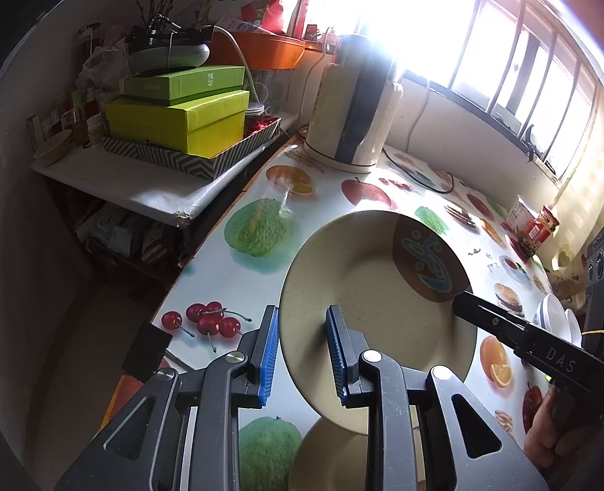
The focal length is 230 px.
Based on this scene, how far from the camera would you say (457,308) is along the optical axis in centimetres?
13.4

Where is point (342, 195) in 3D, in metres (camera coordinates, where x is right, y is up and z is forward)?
(0.060, 0.083, 0.324)

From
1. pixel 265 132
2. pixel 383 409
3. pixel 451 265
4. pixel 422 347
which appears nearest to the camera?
pixel 383 409

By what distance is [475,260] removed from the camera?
29.9 cm

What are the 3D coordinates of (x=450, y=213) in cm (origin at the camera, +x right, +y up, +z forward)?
(29.0, 7.5, 37.3)

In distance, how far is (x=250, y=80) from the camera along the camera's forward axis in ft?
1.169

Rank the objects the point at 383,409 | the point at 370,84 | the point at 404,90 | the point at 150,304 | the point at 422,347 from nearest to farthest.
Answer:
the point at 383,409, the point at 422,347, the point at 370,84, the point at 404,90, the point at 150,304

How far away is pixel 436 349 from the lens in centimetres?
12.7

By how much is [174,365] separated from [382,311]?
6.26 inches

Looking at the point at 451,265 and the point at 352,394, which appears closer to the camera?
the point at 352,394

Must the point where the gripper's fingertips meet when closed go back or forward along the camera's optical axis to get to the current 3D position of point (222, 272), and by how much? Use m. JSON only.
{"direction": "forward", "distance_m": 0.078}

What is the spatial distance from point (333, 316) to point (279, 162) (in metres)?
0.303

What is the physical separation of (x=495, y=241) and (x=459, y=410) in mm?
487

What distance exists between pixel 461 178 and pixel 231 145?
62.9 cm

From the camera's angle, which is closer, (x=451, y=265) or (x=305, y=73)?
(x=451, y=265)

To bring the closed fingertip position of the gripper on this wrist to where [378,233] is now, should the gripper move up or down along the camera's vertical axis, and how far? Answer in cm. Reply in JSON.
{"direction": "up", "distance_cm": 4.8}

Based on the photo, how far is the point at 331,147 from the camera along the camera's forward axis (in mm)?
352

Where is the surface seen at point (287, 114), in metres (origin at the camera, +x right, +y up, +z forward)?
(-0.034, 0.377, 0.550)

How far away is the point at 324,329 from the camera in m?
0.118

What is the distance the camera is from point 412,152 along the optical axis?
555 mm

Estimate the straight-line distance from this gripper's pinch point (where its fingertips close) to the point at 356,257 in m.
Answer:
0.050

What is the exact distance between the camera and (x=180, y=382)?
0.065 meters

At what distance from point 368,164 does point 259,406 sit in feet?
1.298

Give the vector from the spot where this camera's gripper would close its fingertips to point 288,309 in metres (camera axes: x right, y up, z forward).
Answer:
(-0.006, 0.006, -0.015)

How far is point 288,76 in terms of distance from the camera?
1.589 feet

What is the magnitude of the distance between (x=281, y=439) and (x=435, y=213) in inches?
15.77

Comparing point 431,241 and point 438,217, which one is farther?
point 438,217
